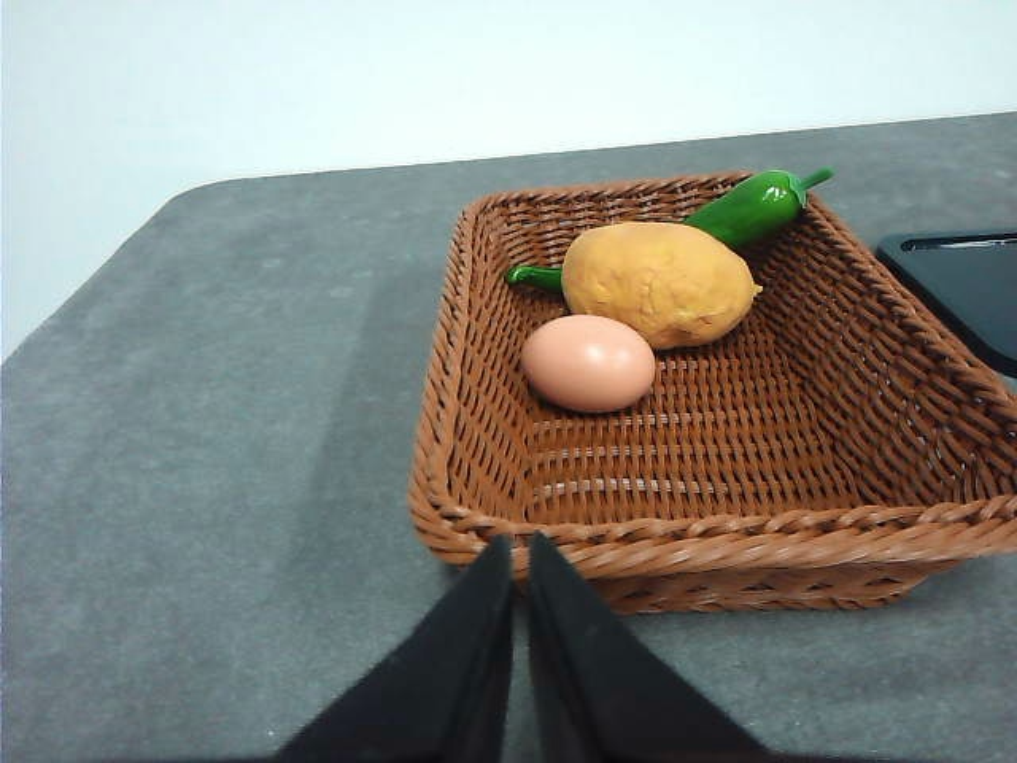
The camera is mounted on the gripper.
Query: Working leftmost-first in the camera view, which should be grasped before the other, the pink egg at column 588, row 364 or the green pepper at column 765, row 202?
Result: the pink egg
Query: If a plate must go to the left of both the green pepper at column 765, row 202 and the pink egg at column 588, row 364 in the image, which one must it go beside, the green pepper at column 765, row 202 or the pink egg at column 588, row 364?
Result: the pink egg
